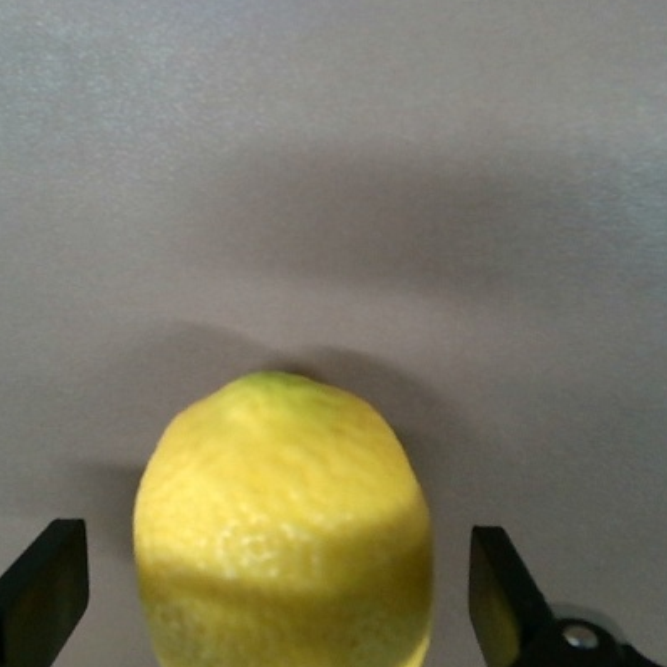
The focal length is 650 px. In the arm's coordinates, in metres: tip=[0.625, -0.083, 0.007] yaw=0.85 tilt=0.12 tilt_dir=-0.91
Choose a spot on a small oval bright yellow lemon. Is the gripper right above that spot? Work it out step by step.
Small oval bright yellow lemon: pixel (280, 538)
Where the gripper would land: (282, 535)
Gap right in the image: about 0.005 m
Gap up in the image: about 0.034 m
Image right, in the arm's axes = (cos(yaw), sin(yaw)) = (cos(0.85), sin(0.85)) = (0.660, 0.751)
Image up, in the arm's axes = (-sin(yaw), cos(yaw)) = (-0.751, 0.660)
Move = gap right * image right + gap up * image up = 0.005 * (0.660, 0.751) + 0.034 * (-0.751, 0.660) = (-0.022, 0.026) m
New position = tip + move = (0.625, -0.083) + (-0.022, 0.026) = (0.603, -0.057) m
Length of the move = sqrt((-0.022)^2 + 0.026^2) = 0.034 m
Lined up (within 0.02 m)? 0.034 >= 0.02, so no
